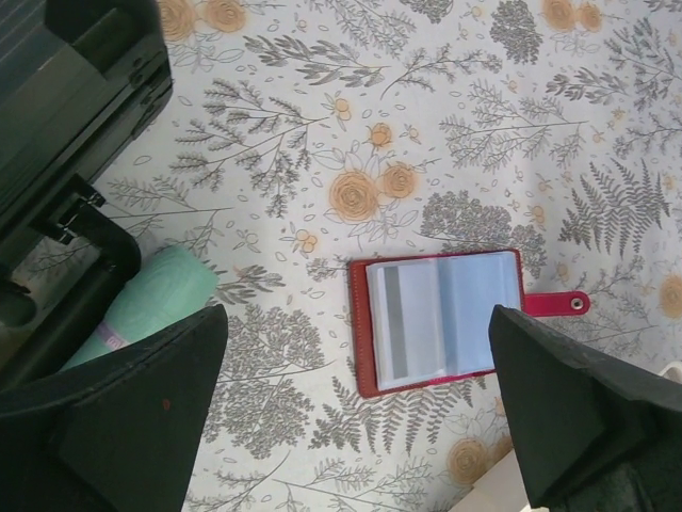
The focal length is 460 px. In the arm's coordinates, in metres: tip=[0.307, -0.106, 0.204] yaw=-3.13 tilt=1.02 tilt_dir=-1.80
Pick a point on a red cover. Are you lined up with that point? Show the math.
Red cover: pixel (542, 304)
Where the gripper would land if lowered straight down: (266, 311)
Gap right in the picture ≈ 0.239 m
Gap up in the picture ≈ 0.005 m
Picture right, in the arm's axes = (cos(yaw), sin(yaw)) = (cos(-3.13), sin(-3.13)) = (-1.000, -0.012)
Picture up, in the arm's axes = (-sin(yaw), cos(yaw)) = (0.012, -1.000)
Move = gap right × picture right + gap up × picture up = 0.239 × (-1.000, -0.012) + 0.005 × (0.012, -1.000) = (-0.239, -0.008) m
Goal = tip + move = (0.307, -0.106) + (-0.239, -0.008) = (0.068, -0.114) m
Length of the move = √((-0.239)² + (-0.008)²) = 0.239 m
Lined up (within 0.02 m)? 0.239 ≥ 0.02, so no
